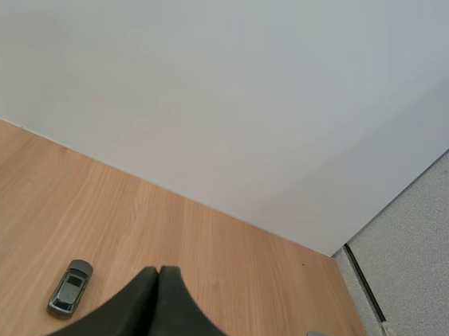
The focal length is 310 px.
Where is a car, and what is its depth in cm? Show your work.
Pixel: (64, 298)
Opposite edges: (56, 316), (84, 261)
Size in pixels = sqrt((84 - 56)**2 + (316 - 261)**2) = 62 px
True size ~ 6.3 cm
Depth = focal length * true size / size in pixels = 310 * 6.3 / 62 = 31.5 cm
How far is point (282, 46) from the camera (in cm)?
39.6
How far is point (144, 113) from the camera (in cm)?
45.7
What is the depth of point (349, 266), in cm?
57.6
